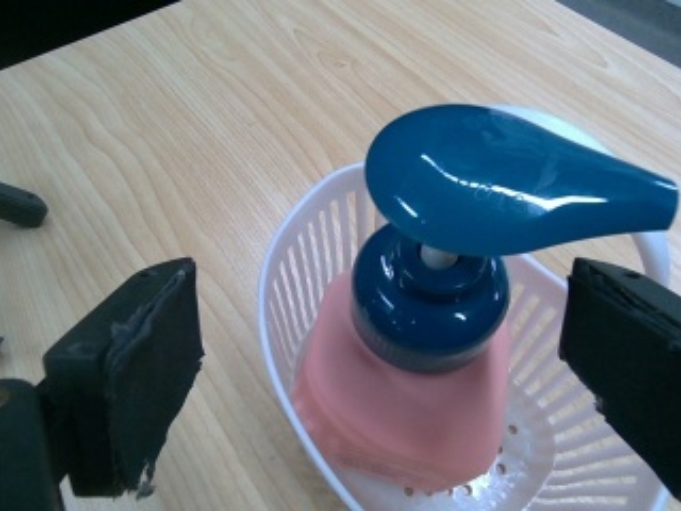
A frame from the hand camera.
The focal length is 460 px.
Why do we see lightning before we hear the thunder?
Light travels much faster than sound, so the flash reaches us first.
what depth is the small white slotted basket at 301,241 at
17.6 cm
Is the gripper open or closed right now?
It's open
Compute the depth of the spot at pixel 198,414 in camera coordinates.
22.1 cm
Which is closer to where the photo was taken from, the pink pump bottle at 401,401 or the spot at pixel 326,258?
the pink pump bottle at 401,401
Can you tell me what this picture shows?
A pink bottle with a dark blue pump top sits in a white slotted basket on a light wood-grain table, with black gripper fingers on either side.
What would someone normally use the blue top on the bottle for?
Pumping out liquid
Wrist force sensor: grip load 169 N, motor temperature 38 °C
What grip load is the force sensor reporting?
The grip load is 169 N.
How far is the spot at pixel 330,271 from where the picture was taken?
19.7 cm
